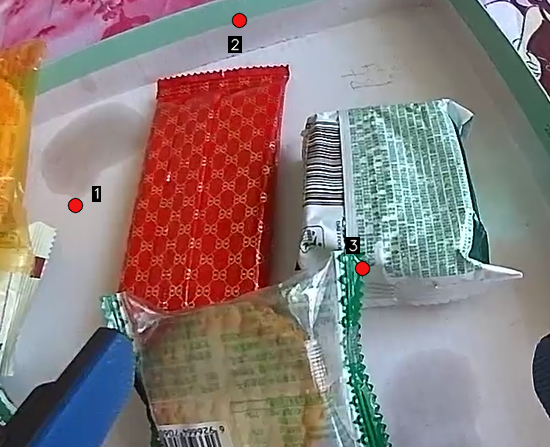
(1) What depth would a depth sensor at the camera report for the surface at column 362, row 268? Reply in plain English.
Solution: From the viewpoint of this photo, the surface at column 362, row 268 is 132 millimetres away.
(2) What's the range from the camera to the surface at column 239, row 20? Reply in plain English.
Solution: In camera coordinates, the surface at column 239, row 20 has a depth of 204 millimetres.
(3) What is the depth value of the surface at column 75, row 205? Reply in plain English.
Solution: The surface at column 75, row 205 appears at a camera distance of 199 millimetres.
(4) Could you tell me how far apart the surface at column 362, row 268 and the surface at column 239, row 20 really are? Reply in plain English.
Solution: Between the surface at column 362, row 268 and the surface at column 239, row 20, the distance is 133 millimetres.
